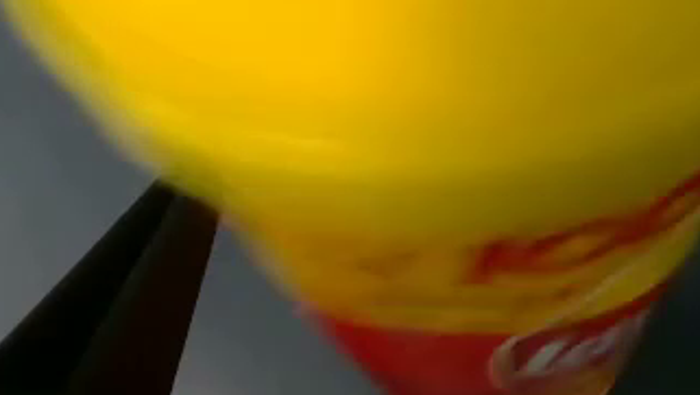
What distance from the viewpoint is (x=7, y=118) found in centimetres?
32.8

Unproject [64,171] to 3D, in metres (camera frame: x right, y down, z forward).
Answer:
(-0.115, -0.011, 0.309)

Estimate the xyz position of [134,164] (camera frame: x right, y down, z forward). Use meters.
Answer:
(-0.086, -0.013, 0.304)

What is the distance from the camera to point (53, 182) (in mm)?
308

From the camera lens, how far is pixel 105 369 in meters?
0.08

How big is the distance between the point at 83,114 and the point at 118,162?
32 millimetres

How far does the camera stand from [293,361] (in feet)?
0.83

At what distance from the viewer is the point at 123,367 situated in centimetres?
8.8

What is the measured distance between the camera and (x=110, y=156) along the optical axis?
309mm

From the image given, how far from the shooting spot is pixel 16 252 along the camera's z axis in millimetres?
295

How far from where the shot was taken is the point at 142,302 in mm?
92

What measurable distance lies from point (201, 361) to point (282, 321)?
31mm

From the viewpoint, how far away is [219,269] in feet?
0.90

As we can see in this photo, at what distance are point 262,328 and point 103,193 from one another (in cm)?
9.1

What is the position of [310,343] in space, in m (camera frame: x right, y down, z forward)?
(-0.013, 0.051, 0.254)
